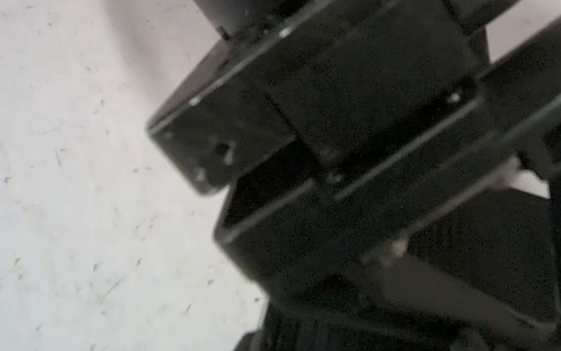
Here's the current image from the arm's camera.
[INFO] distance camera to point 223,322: 0.144 m
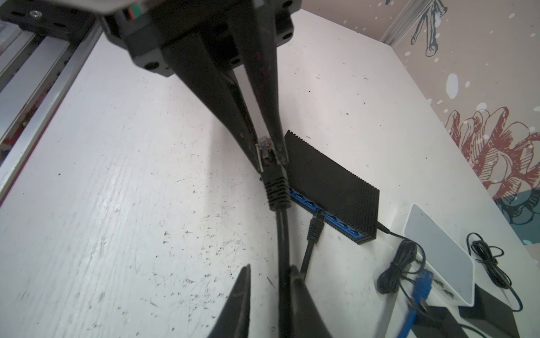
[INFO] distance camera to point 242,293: 0.073 m
